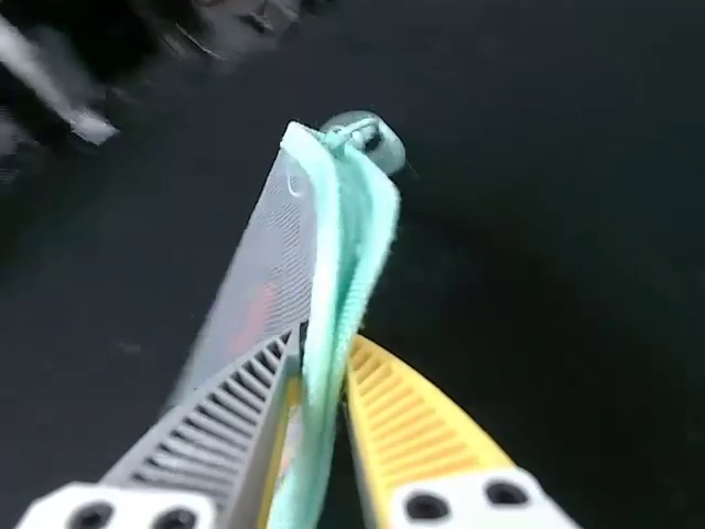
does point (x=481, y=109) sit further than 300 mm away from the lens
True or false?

false

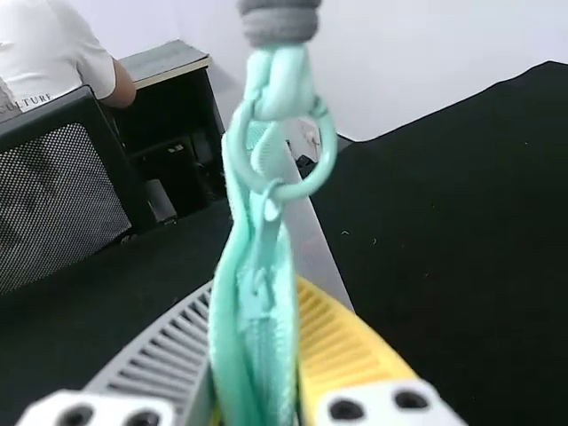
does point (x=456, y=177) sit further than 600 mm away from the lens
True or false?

false

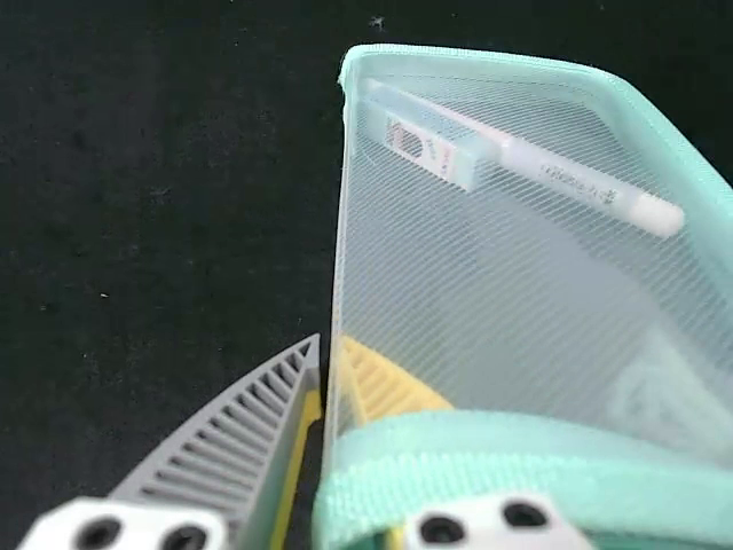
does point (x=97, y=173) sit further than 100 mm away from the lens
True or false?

true

